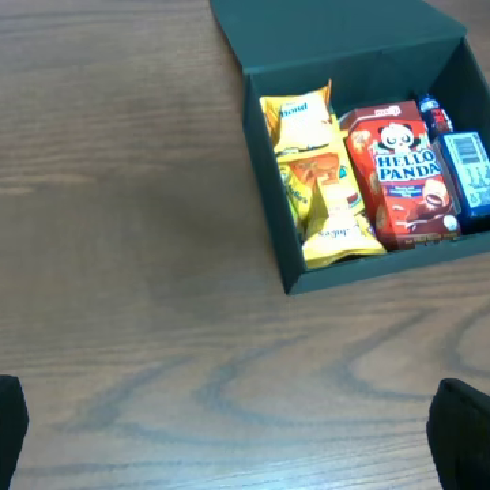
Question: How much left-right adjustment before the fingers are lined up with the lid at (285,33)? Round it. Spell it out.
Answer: right by six centimetres

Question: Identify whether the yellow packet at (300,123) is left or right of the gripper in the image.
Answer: right

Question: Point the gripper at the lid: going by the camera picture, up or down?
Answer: up

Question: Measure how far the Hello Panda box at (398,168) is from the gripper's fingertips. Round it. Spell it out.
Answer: thirty-three centimetres

